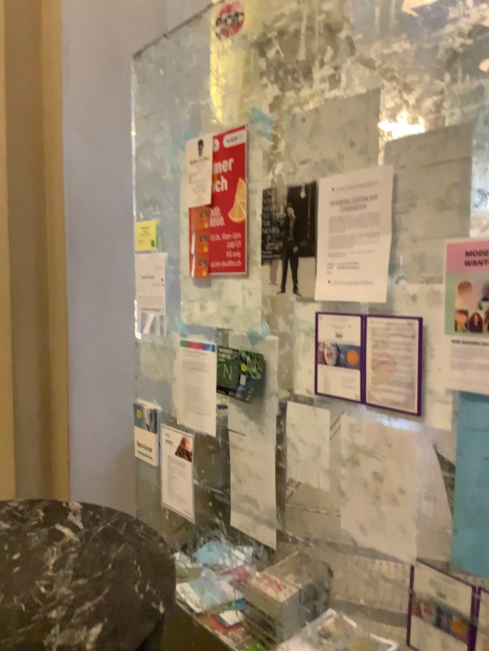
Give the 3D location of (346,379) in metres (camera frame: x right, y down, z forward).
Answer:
(0.24, 0.14, 1.29)

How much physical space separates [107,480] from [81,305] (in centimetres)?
87

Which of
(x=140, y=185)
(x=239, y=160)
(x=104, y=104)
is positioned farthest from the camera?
(x=104, y=104)

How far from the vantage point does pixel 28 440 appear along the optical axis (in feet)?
8.50

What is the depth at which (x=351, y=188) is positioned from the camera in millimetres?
1245

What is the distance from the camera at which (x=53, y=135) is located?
244cm

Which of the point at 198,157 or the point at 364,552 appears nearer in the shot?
the point at 364,552

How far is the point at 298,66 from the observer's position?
1363 millimetres

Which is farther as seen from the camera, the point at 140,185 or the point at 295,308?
the point at 140,185

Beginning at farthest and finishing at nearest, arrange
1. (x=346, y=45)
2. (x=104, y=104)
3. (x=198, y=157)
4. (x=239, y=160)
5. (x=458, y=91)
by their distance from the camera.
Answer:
(x=104, y=104)
(x=198, y=157)
(x=239, y=160)
(x=346, y=45)
(x=458, y=91)

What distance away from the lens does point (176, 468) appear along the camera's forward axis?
6.22ft

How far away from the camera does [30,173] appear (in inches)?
98.3

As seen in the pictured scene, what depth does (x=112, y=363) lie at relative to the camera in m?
2.60

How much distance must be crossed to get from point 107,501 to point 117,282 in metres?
1.08

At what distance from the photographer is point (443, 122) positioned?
109 cm

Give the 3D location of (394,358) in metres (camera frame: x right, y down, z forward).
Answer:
(0.33, 0.09, 1.18)

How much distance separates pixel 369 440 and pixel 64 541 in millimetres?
696

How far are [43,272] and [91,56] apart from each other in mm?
1015

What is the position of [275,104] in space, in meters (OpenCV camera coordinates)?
(0.08, -0.57, 1.45)

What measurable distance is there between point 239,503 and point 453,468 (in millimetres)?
757

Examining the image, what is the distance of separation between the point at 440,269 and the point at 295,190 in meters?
0.45

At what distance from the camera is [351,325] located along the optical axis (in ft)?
4.13
